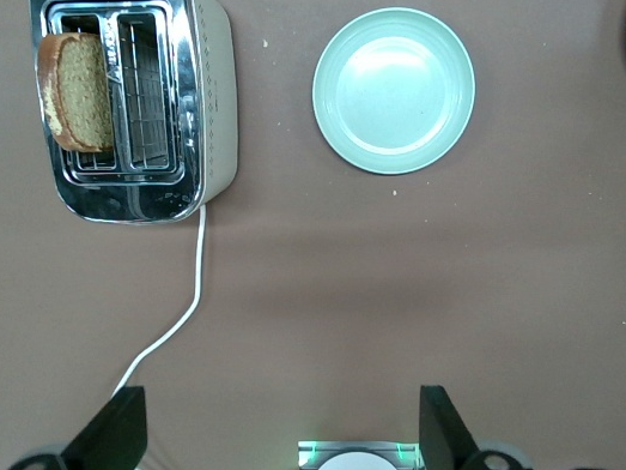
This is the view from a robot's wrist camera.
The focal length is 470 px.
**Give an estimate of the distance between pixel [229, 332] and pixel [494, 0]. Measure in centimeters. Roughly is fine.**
Approximately 57 centimeters.

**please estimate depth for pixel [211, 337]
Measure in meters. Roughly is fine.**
The depth is 0.69 meters.

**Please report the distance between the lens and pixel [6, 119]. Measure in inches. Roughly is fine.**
I'd say 24 inches.

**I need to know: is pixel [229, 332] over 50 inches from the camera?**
no

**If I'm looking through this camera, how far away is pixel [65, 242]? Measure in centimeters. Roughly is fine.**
About 66 centimeters from the camera.

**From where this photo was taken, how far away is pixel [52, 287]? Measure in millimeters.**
About 676 millimeters from the camera.

